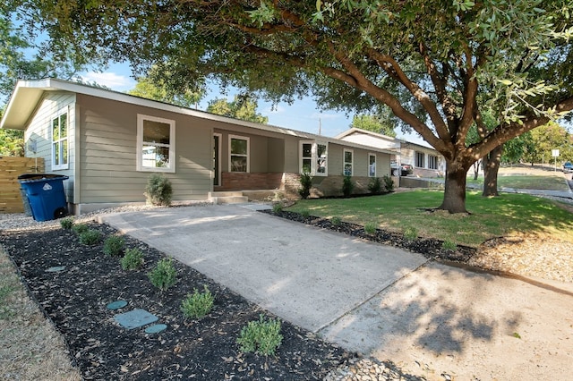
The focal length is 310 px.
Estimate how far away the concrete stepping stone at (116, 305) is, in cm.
308.0
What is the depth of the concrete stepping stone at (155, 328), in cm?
266.8
